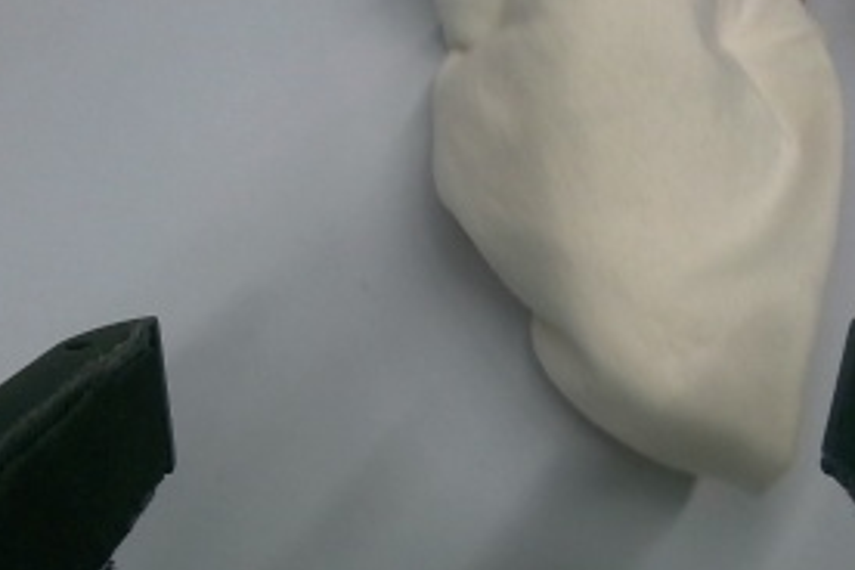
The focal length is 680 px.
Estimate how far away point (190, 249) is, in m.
0.158
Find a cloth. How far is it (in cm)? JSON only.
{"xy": [645, 190], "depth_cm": 12.3}
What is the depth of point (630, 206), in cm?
12.2
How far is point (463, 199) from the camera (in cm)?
14.0
